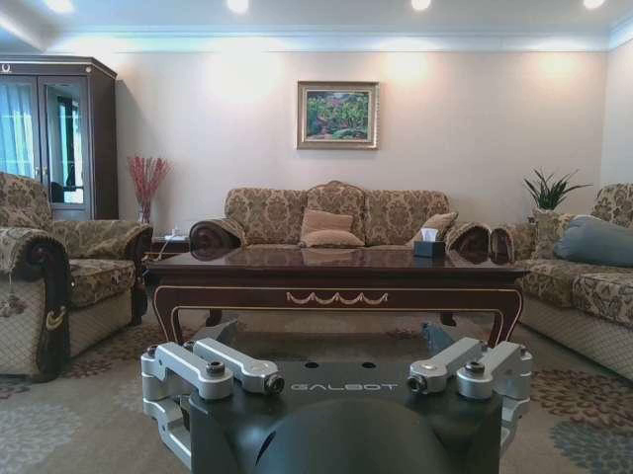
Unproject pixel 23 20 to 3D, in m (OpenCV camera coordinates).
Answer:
(-2.677, -2.050, 3.578)

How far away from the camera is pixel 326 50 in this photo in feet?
12.423

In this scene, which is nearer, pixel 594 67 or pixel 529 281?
pixel 529 281

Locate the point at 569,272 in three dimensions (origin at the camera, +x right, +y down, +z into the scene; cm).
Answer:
(136.7, 17.0, 203.6)

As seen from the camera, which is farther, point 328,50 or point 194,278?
point 328,50

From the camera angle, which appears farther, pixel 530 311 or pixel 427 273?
pixel 530 311

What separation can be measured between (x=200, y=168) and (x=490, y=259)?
288.6 centimetres

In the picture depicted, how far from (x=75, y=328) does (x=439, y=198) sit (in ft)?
9.794

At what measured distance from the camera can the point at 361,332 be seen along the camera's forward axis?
8.010ft

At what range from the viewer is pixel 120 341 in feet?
7.322

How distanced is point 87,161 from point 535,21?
435.6cm

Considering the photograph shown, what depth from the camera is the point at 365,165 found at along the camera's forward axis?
3.852 m

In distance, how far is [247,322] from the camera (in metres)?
2.622

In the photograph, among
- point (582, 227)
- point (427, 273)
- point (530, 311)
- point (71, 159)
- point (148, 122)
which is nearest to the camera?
point (427, 273)

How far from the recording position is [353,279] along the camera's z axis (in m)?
1.753

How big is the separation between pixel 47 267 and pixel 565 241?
2.683 m

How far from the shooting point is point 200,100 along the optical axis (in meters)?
3.843

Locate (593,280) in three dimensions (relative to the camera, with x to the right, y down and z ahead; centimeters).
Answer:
(132.2, 19.1, 179.5)

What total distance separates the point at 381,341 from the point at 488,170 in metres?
2.421

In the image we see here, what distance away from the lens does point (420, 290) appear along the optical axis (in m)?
1.755

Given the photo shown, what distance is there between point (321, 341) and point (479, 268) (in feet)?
3.247

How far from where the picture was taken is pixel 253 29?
3.768 m

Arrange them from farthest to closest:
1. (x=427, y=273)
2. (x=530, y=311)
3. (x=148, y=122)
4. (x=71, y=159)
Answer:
(x=148, y=122) → (x=71, y=159) → (x=530, y=311) → (x=427, y=273)
